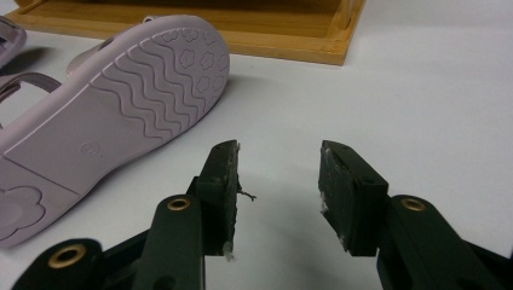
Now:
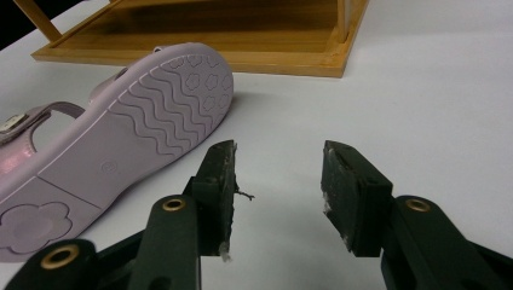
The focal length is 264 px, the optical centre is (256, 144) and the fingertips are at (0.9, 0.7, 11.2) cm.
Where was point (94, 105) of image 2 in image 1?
[74, 78]
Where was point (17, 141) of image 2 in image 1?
out of view
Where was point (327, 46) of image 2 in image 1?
[328, 32]
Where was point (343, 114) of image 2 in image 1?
[343, 104]
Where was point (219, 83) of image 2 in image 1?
[215, 63]
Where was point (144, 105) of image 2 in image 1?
[132, 81]
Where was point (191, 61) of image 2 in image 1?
[187, 35]
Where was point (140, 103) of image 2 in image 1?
[128, 78]
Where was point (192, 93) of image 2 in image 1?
[186, 72]
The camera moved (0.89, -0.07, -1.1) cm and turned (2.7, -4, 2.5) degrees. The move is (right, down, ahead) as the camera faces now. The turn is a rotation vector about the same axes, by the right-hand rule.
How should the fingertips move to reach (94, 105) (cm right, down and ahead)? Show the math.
Same point in image 1: (74, 78)
Lens distortion: small
Without the rotation = (74, 78) rotated by (-2.7, 4, -2.5) degrees = (99, 101)
Parallax in x = 99 − 94 = 5 px, too small to triangulate
Depth by eye ≈ 13.8 cm
Right of the camera = (x − centre x) × depth / focal length = (94 − 256) × 13.8 / 264 = -8.5 cm
Down from the camera = (y − centre y) × depth / focal length = (105 − 144) × 13.8 / 264 = -2.0 cm
From the fingertips = (right, down, depth) − fingertips = (-8.5, -2.0, 13.8) − (0.9, 0.7, 11.2) = (-9.4, -2.7, 2.6) cm
Is that point where the fingertips would close? no
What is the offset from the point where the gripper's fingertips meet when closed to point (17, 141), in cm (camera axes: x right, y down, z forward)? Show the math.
Same point in image 1: out of view, so can't triangulate
Depth by eye ≈ 14.5 cm
Right of the camera = (x − centre x) × depth / focal length = (17 − 256) × 14.5 / 264 = -13.1 cm
Down from the camera = (y − centre y) × depth / focal length = (141 − 144) × 14.5 / 264 = -0.2 cm
From the fingertips = (right, down, depth) − fingertips = (-13.1, -0.2, 14.5) − (0.9, 0.7, 11.2) = (-14.0, -0.9, 3.3) cm
Is that point where the fingertips would close? no
